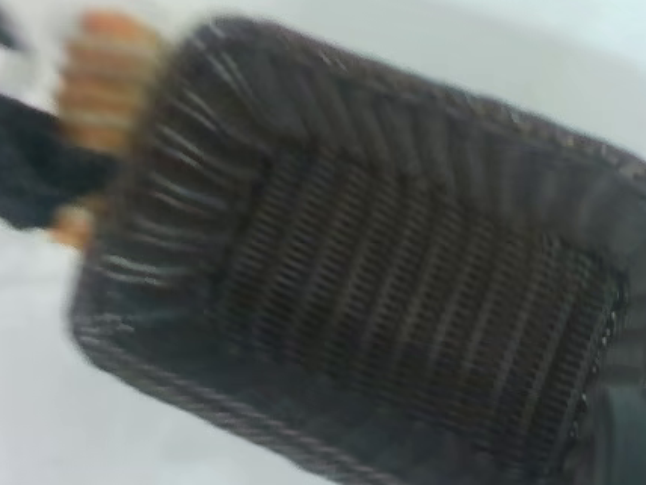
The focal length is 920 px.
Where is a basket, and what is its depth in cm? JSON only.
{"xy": [384, 281], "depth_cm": 53.2}
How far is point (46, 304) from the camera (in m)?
0.59
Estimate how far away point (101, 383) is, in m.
0.57
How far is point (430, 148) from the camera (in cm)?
47.6
